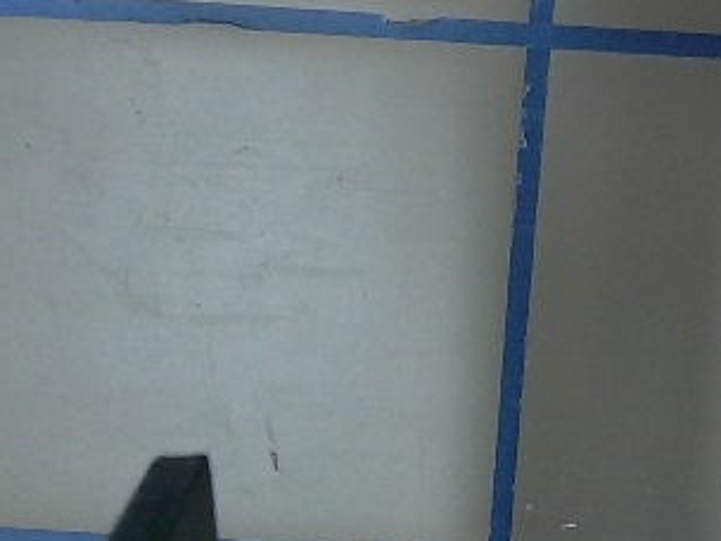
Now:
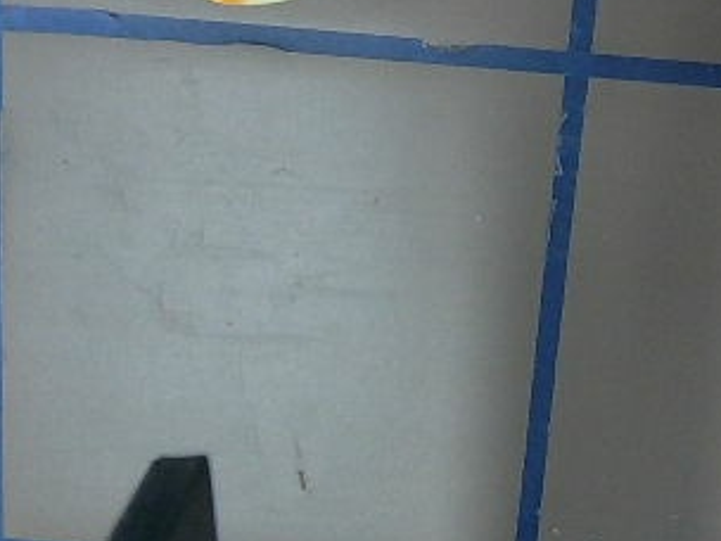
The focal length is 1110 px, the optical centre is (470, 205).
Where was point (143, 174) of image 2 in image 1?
[106, 156]
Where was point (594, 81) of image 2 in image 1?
[556, 53]
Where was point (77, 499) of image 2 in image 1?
[50, 485]
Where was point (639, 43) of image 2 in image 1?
[600, 14]
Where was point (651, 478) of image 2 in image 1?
[625, 452]
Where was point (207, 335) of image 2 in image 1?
[175, 317]
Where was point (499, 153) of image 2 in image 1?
[463, 127]
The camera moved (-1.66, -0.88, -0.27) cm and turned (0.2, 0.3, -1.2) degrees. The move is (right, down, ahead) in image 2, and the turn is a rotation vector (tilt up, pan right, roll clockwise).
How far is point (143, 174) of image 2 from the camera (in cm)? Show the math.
Match in image 1: (106, 156)
Lens distortion: small
Corrected for the turn = (106, 156) rotated by (-0.2, -0.3, 1.2) degrees = (101, 152)
Shift in x = 101 − 143 = -42 px
Pixels from centre = 101 − 470 = -369 px
Depth = (focal length × move right − pixels from centre × move ahead) ÷ shift = (1110 × (-1.66) − (-369) × (-0.27)) ÷ (-42) = (-1842.6 − 99.63) ÷ (-42) = -1942.23 ÷ (-42) = 46.2 cm
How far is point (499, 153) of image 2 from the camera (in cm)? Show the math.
Match in image 1: (463, 127)
Lens distortion: small
Corrected for the turn = (463, 127) rotated by (-0.2, -0.3, 1.2) degrees = (459, 131)
Shift in x = 459 − 499 = -40 px
Pixels from centre = 459 − 470 = -11 px
Depth = (focal length × move right − pixels from centre × move ahead) ÷ shift = (1110 × (-1.66) − (-11) × (-0.27)) ÷ (-40) = (-1842.6 − 2.97) ÷ (-40) = -1845.57 ÷ (-40) = 46.1 cm
